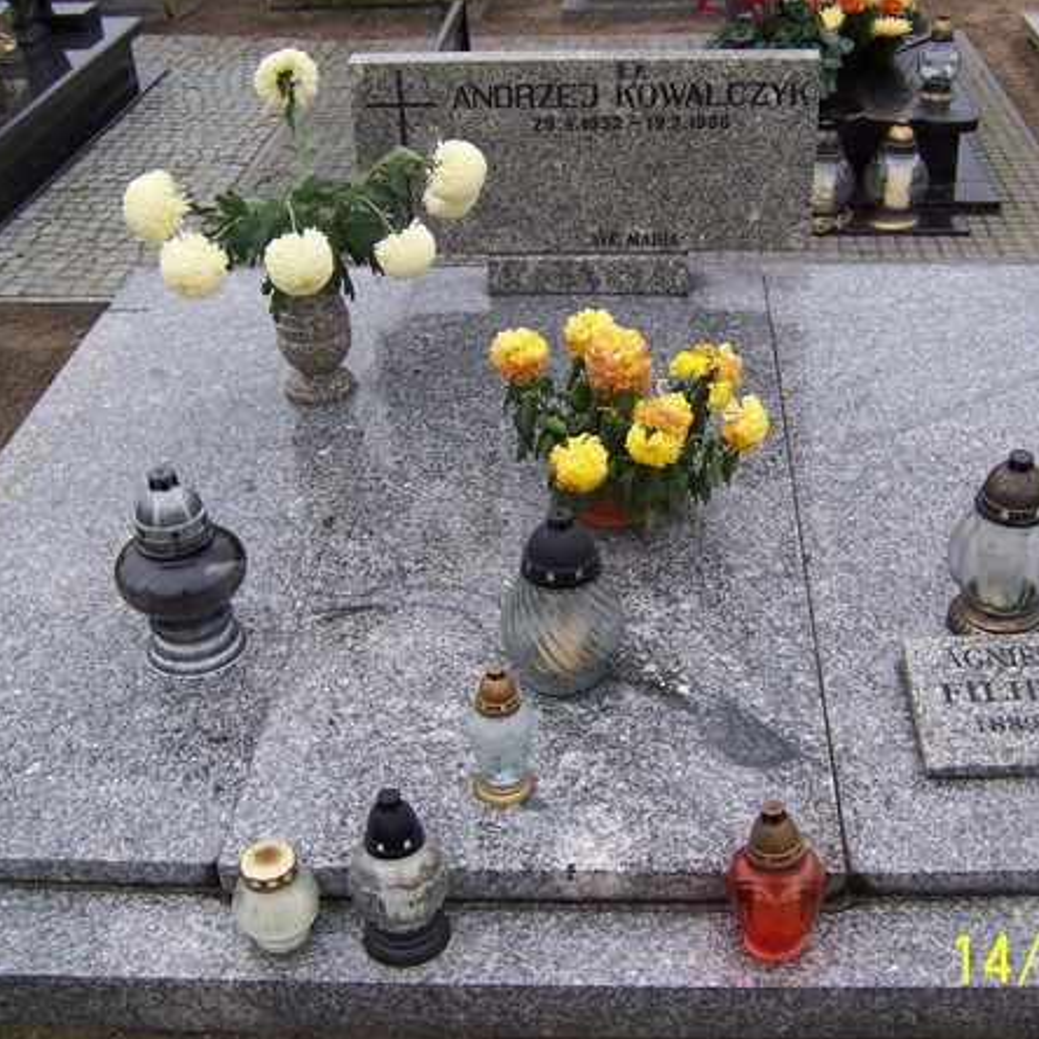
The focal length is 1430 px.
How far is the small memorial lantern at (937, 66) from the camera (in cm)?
374.3
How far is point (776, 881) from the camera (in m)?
1.669
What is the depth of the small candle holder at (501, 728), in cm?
188.4
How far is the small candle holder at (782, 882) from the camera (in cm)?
172.8
